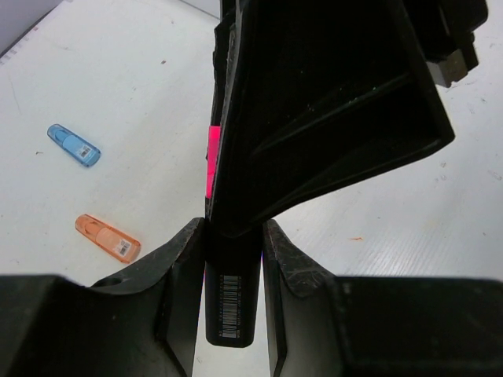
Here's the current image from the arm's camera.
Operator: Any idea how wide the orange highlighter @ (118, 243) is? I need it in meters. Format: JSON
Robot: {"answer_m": 0.025}
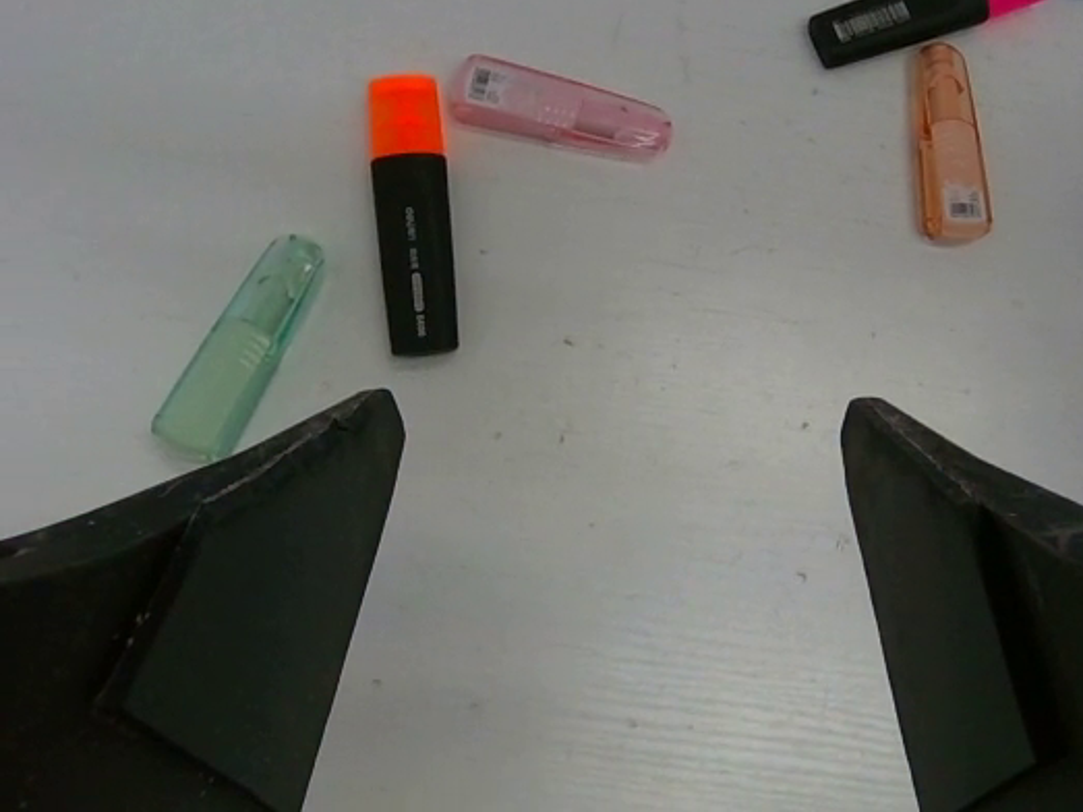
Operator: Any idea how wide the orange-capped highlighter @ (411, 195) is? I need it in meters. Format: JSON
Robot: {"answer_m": 0.025}
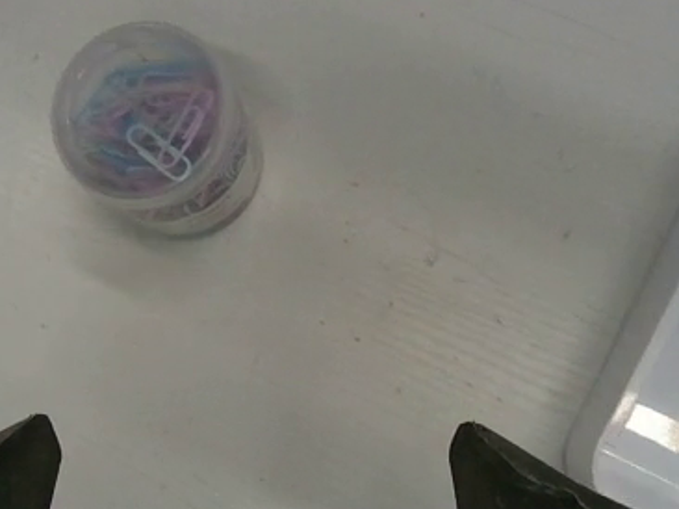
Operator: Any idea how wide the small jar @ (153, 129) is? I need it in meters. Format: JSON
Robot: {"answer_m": 0.058}
